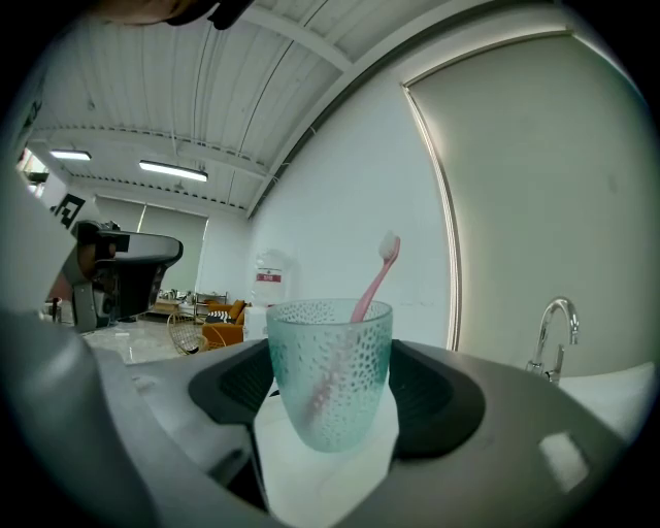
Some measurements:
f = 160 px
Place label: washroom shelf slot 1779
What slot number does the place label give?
Slot 1779
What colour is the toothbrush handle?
The toothbrush handle is pink.
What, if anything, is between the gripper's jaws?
A translucent, textured tumbler is between the gripper's jaws.
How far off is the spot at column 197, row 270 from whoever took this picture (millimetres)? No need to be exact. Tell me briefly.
3047 millimeters, roughly.
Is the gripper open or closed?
Partly open
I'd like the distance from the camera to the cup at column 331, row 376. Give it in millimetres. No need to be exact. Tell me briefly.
About 61 millimeters from the camera.
